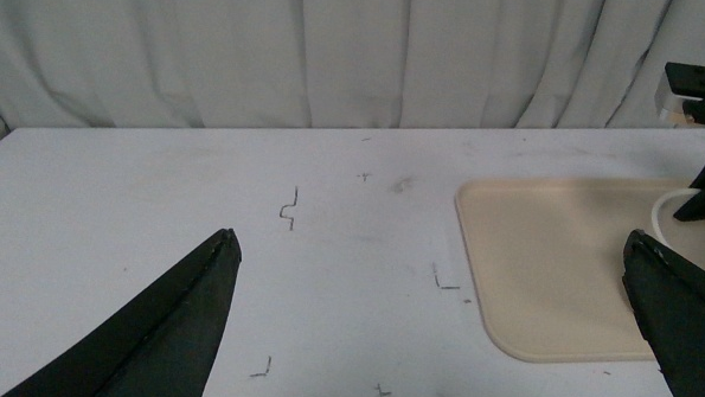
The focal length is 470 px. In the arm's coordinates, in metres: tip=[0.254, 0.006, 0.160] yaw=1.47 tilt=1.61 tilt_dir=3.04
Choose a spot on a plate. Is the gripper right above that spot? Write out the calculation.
Plate: pixel (557, 257)
Spot straight below the gripper: below the picture
Error right in the picture ≈ 0.168 m
Error up in the picture ≈ 0.256 m
Picture right, in the arm's axes = (cos(yaw), sin(yaw)) = (cos(1.47), sin(1.47)) = (0.101, 0.995)
Picture up, in the arm's axes = (-sin(yaw), cos(yaw)) = (-0.995, 0.101)
Move = error right × picture right + error up × picture up = 0.168 × (0.101, 0.995) + 0.256 × (-0.995, 0.101) = (-0.238, 0.193) m
New position = tip + move = (0.254, 0.006) + (-0.238, 0.193) = (0.016, 0.199) m
Length of the move = √((-0.238)² + 0.193²) = 0.306 m
Lined up (within 0.02 m)? 0.306 ≥ 0.02, so no
